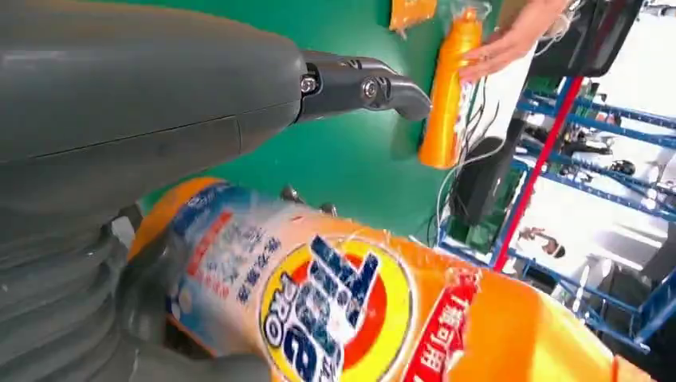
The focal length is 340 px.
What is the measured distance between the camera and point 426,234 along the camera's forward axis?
86.0cm

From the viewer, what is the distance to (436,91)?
55.2cm

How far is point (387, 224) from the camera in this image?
613 millimetres

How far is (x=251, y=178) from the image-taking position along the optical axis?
311mm

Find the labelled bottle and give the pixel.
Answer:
[343,311]
